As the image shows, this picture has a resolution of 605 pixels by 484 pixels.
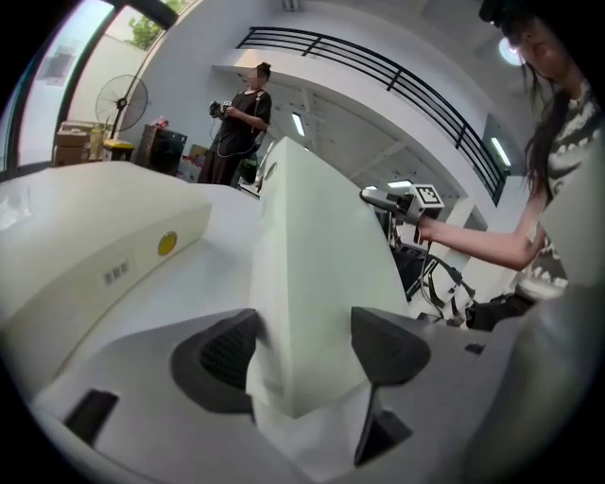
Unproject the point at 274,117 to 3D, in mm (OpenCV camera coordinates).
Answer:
(-977, -4146, 3932)

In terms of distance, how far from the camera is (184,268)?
0.141m

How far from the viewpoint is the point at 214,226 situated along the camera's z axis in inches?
9.87

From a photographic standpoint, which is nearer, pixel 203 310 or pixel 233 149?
pixel 203 310

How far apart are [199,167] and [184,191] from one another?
295.9 cm

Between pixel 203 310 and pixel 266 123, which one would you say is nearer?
pixel 203 310

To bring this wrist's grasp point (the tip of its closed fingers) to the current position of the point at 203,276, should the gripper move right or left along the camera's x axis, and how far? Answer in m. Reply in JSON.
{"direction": "left", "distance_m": 0.129}

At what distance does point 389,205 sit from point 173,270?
1.207 feet

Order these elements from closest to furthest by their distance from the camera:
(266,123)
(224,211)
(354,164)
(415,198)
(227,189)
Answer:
(415,198) < (224,211) < (227,189) < (266,123) < (354,164)

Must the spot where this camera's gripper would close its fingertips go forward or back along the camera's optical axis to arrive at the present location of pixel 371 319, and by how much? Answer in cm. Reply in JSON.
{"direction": "back", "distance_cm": 4.3}

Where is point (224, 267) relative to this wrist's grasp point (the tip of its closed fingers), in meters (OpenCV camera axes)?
(-0.116, -0.013, 0.069)

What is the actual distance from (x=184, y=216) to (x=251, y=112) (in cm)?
149.6

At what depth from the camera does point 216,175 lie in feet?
3.880

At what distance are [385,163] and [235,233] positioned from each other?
4172mm

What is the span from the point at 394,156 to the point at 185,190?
377.8 centimetres

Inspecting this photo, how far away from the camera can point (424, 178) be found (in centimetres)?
251.3

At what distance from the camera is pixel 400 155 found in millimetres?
2447

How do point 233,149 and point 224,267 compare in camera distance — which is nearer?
point 224,267

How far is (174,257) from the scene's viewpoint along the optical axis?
0.142 metres

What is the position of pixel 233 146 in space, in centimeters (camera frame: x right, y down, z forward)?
(-65.0, -85.3, 110.4)

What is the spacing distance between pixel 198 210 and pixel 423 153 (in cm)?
280.9

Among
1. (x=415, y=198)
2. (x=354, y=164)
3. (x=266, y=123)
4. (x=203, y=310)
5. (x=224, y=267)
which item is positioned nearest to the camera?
(x=203, y=310)

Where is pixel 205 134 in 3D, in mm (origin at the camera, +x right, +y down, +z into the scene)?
(-2271, -2430, 2471)

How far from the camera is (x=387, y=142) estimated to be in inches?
90.38

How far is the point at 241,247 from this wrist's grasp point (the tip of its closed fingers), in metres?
0.183

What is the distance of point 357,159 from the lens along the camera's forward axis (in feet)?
12.727

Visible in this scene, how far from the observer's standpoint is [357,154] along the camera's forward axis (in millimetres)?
3611
